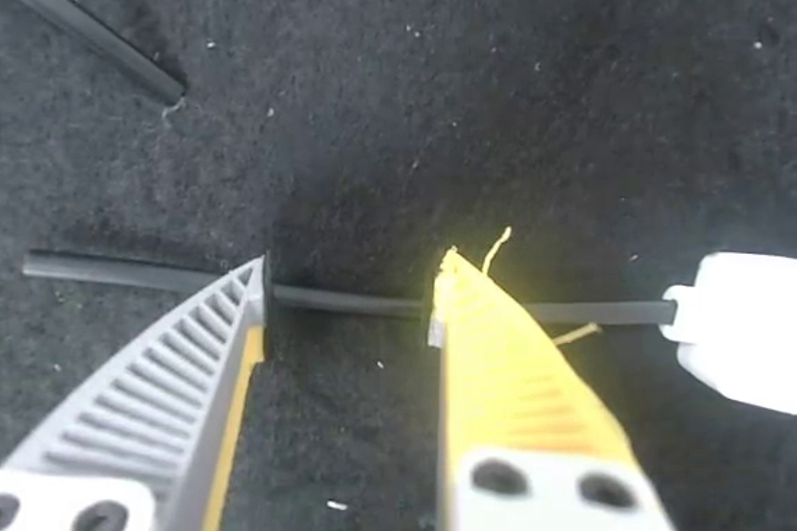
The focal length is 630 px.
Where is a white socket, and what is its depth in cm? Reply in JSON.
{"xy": [741, 331], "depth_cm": 13.2}
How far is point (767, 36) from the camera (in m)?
0.143
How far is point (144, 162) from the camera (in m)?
0.131
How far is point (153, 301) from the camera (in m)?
0.134
